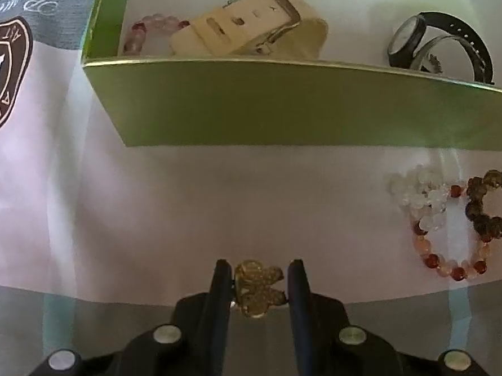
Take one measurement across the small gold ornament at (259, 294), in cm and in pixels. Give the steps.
Real span ≈ 2.2 cm
Opposite edges: (256, 260), (262, 316)
Span in pixels = √((262 - 256)² + (316 - 260)²) = 56 px
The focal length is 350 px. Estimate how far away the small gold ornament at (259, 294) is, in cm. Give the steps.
Depth = focal length · real span / span in pixels = 350 · 2.2 / 56 = 13.8 cm
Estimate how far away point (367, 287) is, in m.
0.158
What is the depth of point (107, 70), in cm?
9.3
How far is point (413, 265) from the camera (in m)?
0.164
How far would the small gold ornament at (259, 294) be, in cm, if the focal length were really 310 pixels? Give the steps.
Depth = focal length · real span / span in pixels = 310 · 2.2 / 56 = 12.2 cm
